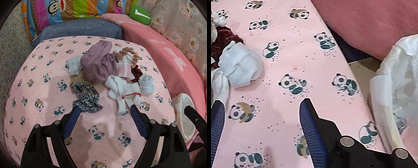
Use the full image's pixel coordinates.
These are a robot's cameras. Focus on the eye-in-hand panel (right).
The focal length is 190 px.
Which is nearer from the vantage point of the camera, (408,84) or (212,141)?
(212,141)

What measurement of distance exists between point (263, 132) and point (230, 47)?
0.117m

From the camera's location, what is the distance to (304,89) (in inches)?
9.88

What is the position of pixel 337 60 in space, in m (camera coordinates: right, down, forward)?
(0.034, -0.032, 0.273)

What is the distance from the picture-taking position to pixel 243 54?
0.227 m

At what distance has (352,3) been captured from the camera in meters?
0.428

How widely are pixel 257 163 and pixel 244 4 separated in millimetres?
303

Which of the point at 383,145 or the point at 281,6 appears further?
the point at 281,6

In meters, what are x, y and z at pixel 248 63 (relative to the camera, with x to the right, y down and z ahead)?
(-0.081, -0.025, 0.228)

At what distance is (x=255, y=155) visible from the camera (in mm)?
208

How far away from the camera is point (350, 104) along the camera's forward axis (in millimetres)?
239

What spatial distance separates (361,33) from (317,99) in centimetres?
28.4

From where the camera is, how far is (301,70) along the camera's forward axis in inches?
10.47

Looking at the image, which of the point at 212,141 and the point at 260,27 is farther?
the point at 260,27

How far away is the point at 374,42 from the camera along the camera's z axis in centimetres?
44.9

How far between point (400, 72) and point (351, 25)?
216 millimetres

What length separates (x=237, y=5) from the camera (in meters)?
0.348
